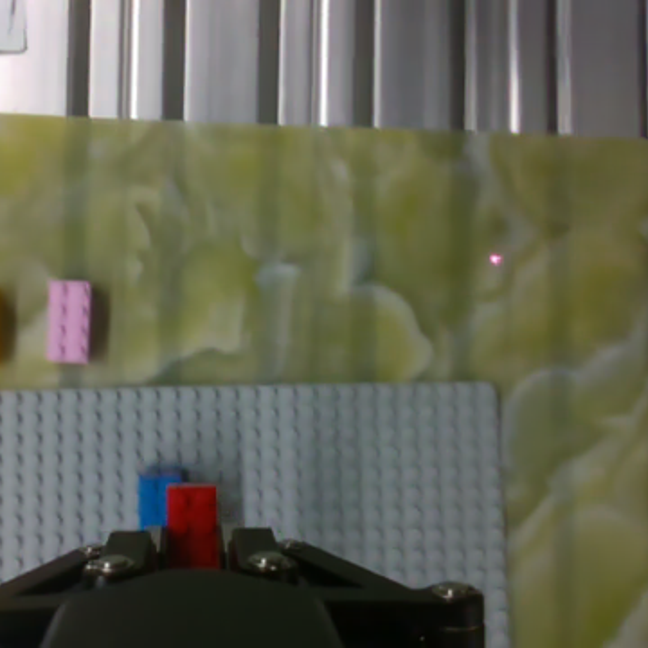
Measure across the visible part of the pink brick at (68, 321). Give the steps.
Actual span: about 3.2 cm
Endpoints: (67, 363), (70, 282)
Apparent span = sqrt((70 - 67)^2 + (363 - 282)^2) = 81 px
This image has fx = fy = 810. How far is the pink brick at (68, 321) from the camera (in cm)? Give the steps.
Depth = focal length * actual span / apparent span = 810 * 3.2 / 81 = 32.0 cm
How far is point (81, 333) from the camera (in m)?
0.319
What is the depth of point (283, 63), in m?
0.340
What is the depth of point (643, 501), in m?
0.326
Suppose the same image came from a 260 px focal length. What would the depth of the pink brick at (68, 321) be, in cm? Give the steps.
Depth = focal length * actual span / apparent span = 260 * 3.2 / 81 = 10.3 cm
